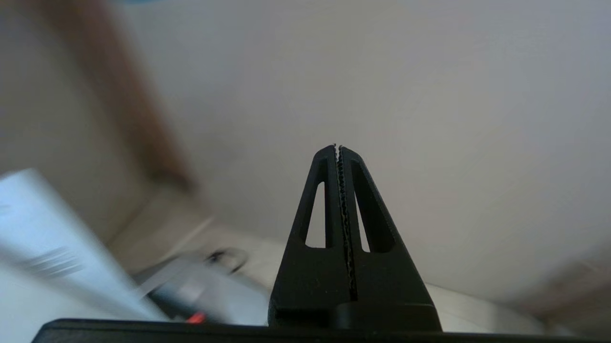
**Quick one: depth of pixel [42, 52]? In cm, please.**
67 centimetres.

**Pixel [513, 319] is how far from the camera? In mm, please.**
806 millimetres.

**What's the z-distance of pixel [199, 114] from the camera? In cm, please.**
68 centimetres.

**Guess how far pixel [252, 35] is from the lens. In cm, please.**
46 centimetres.

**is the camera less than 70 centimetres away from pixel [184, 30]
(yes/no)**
Yes.

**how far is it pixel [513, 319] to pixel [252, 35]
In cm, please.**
93 centimetres.

